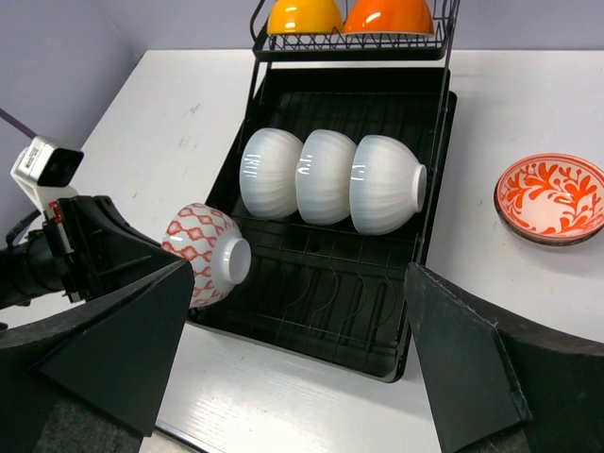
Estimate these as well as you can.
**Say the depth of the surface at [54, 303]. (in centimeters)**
63.5 cm.

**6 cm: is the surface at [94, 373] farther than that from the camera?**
Yes.

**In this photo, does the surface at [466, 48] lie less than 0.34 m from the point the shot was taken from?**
No.

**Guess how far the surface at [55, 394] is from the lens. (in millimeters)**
71 mm.

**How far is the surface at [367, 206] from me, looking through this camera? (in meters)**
0.398 m.

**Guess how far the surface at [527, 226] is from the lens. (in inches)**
17.6 in.

